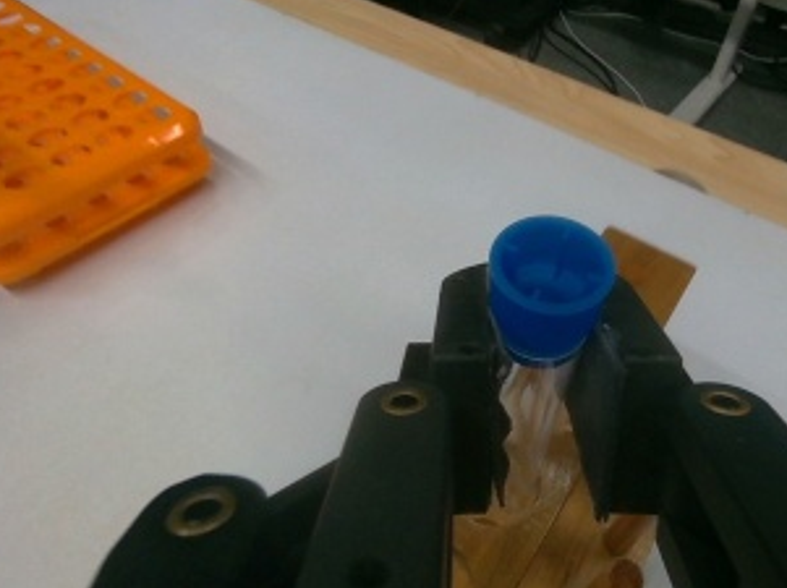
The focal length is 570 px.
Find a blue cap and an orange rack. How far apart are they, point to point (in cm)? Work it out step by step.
Blue cap: at (550, 265), depth ≈ 8.8 cm
Orange rack: at (61, 147), depth ≈ 28.1 cm
Gap in the image plane ≈ 22.7 cm
Depth gap = 28.1 - 8.8 = 19.3 cm
Total distance = √(gap in the image plane² + depth gap²) = √(22.7² + 19.3²) = 29.8 cm
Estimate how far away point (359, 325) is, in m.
0.279
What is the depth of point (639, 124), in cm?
43.6
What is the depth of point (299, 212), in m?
0.326
